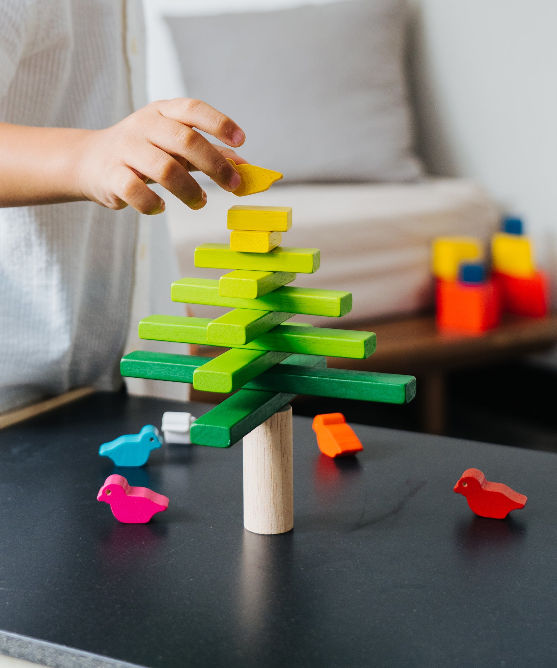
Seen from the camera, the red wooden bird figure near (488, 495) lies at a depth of 64.3 cm.
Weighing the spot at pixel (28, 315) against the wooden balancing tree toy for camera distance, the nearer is the wooden balancing tree toy.
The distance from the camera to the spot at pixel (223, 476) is 70.4 cm.
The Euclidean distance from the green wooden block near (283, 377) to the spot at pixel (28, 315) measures 27.8 cm.
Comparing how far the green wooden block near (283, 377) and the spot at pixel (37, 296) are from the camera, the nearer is the green wooden block near (283, 377).
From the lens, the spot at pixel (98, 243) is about 86.2 cm away.
